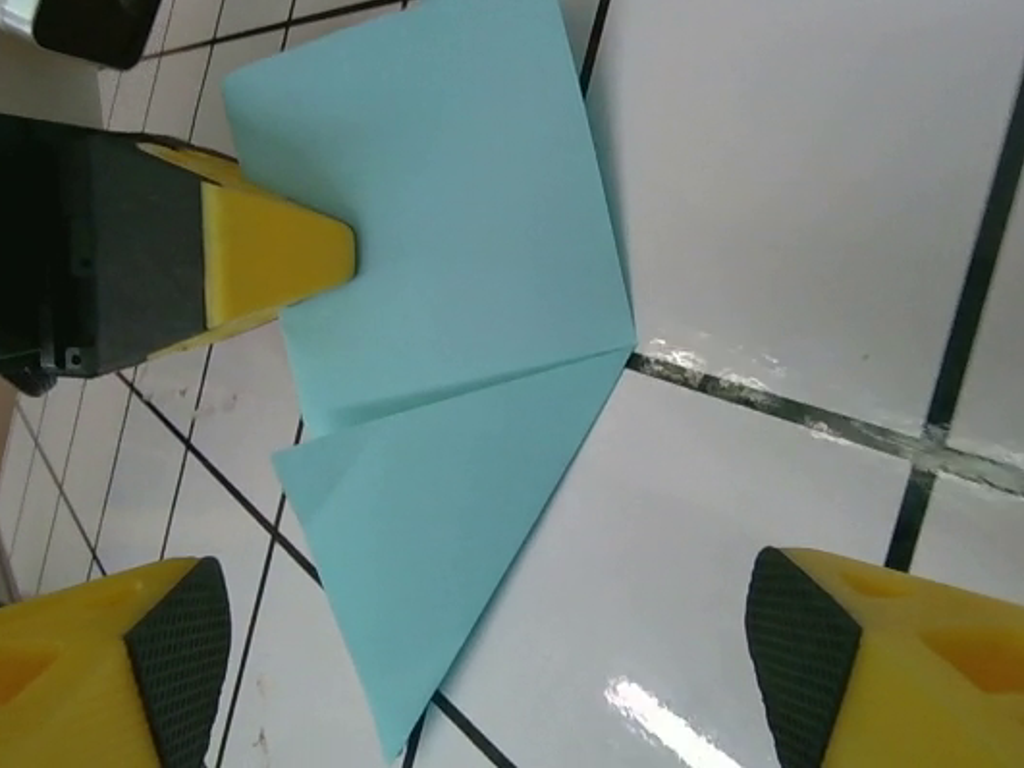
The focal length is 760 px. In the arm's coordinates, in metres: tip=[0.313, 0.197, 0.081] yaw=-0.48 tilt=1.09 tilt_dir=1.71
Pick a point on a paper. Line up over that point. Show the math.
Paper: at (458, 371)
Going straight down, the gripper lands at: (777, 584)
Offset right in the picture ≈ -0.069 m
Offset up in the picture ≈ 0.052 m
Picture right, in the arm's axes = (cos(yaw), sin(yaw)) = (cos(-0.48), sin(-0.48)) = (0.887, -0.462)
Picture up, in the arm's axes = (-sin(yaw), cos(yaw)) = (0.462, 0.887)
Move = offset right · picture right + offset up · picture up = -0.069 · (0.887, -0.462) + 0.052 · (0.462, 0.887) = (-0.037, 0.078) m
New position = tip + move = (0.313, 0.197) + (-0.037, 0.078) = (0.276, 0.275) m
Distance to move = √((-0.037)² + 0.078²) = 0.086 m
Lined up to begin with (within 0.02 m)? 0.086 ≥ 0.02, so no
